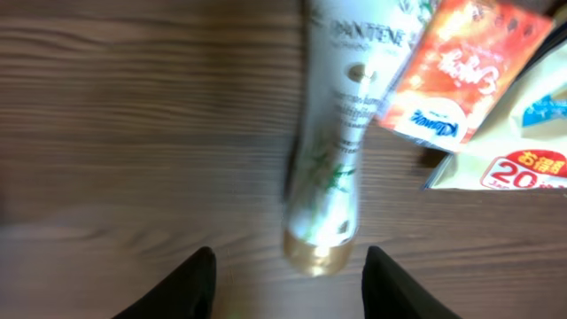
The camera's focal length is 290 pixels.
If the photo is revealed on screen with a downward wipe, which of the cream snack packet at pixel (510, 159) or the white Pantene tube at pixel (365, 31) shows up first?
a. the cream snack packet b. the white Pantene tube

b

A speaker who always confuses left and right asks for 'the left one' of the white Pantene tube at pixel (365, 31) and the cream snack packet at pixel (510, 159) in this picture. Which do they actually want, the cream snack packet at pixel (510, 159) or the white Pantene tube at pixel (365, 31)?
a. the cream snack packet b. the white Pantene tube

a

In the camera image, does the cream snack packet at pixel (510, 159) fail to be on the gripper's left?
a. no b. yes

b

